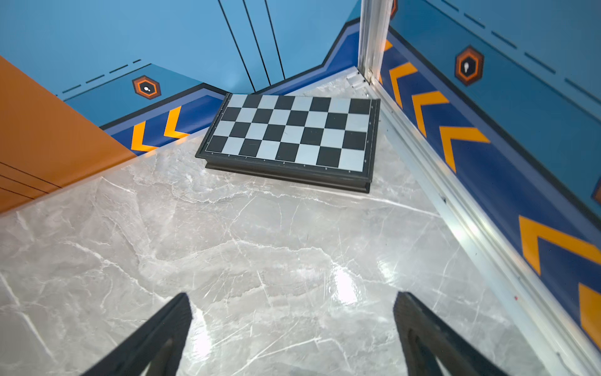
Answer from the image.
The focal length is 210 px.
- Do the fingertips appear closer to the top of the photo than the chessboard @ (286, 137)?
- No.
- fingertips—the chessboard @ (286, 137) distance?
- 30.6 centimeters.
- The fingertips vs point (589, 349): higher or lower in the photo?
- Higher.
